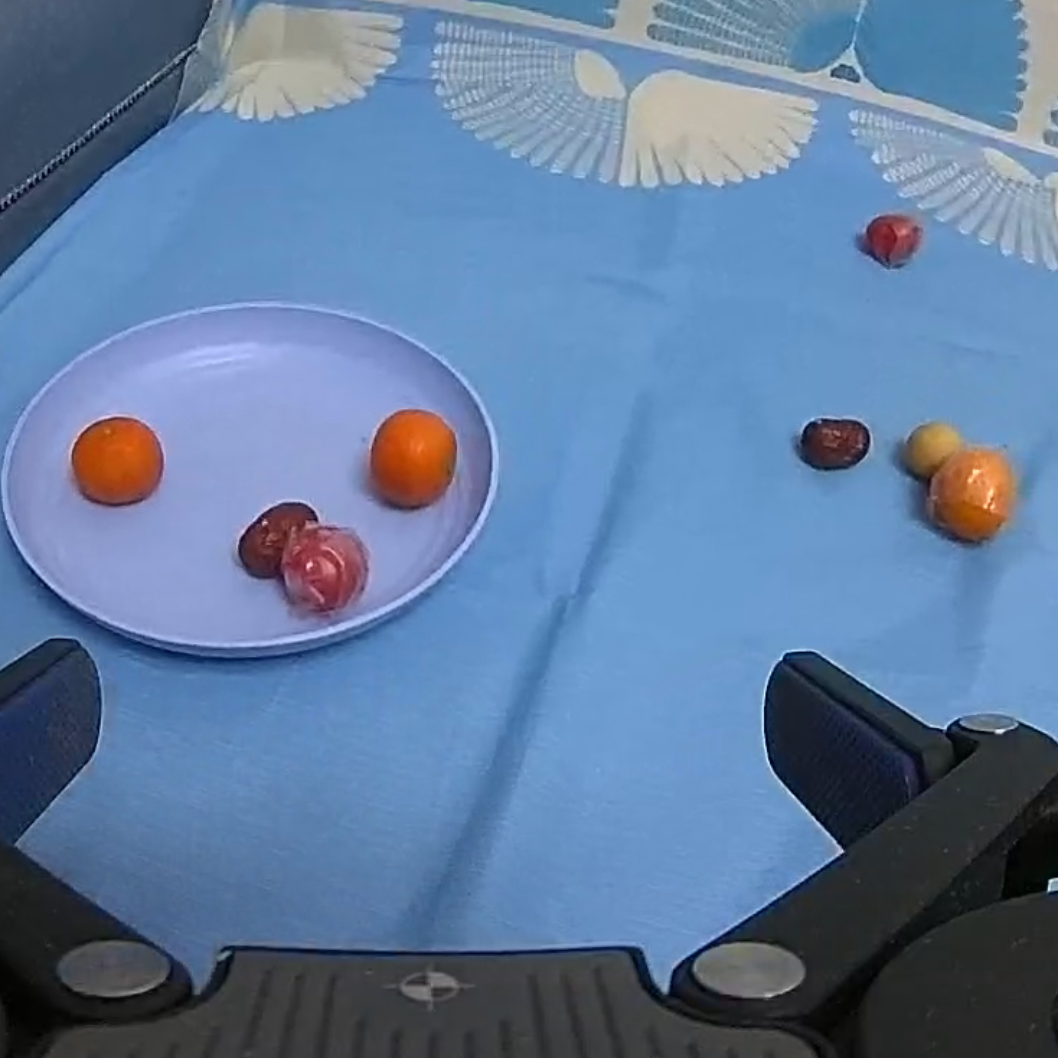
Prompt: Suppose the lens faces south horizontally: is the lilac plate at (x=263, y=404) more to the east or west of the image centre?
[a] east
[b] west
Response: [a]

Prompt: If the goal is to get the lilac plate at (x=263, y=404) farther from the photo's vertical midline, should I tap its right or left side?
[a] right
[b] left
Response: [a]

